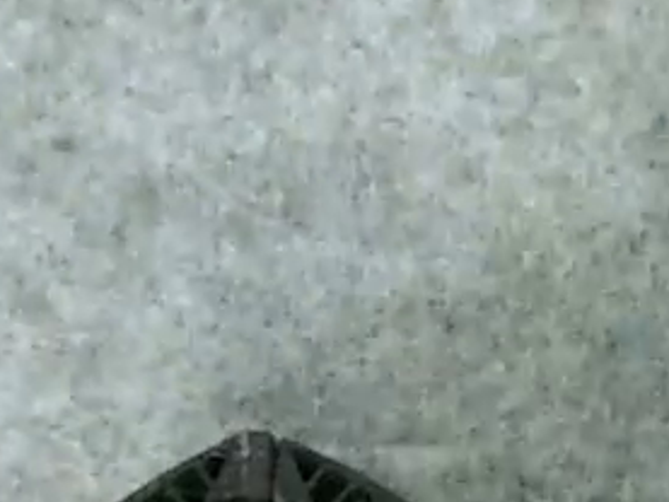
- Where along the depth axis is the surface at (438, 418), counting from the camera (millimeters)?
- 122 mm.
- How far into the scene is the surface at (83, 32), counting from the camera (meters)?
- 0.124 m.
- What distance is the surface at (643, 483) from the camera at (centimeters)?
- 12.2 cm.
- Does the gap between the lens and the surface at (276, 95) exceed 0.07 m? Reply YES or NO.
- YES.
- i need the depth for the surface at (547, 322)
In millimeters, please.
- 123 mm.
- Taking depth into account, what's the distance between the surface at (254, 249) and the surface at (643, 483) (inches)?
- 2.0 in.
